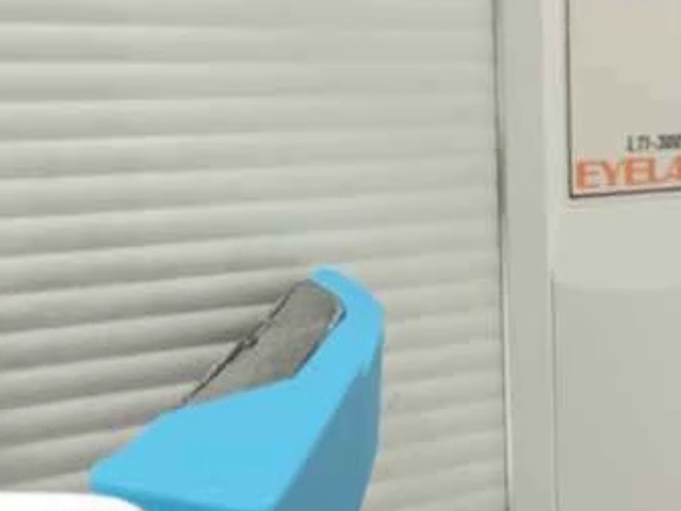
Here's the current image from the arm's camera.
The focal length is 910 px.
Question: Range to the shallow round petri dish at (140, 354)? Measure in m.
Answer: not in the image

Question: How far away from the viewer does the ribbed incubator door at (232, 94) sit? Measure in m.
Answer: 0.121 m

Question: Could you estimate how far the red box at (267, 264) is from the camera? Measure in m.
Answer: not in view

